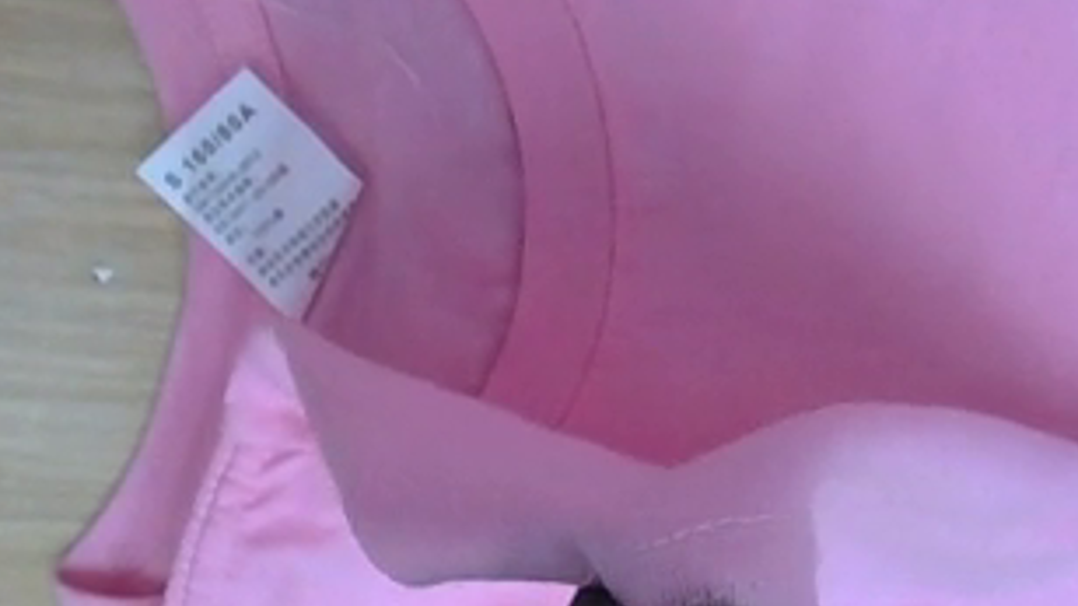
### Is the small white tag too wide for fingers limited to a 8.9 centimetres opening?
Nope.

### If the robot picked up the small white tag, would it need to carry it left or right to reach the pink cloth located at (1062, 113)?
right

